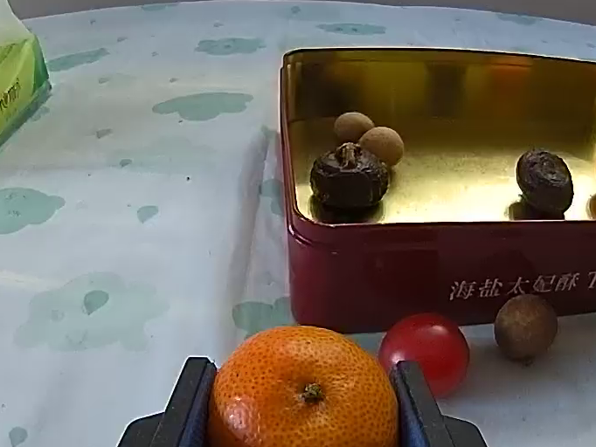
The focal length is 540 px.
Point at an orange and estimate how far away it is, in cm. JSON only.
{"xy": [305, 416], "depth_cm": 9.5}
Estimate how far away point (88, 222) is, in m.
0.264
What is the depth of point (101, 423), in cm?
17.3
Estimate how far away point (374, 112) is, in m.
0.341
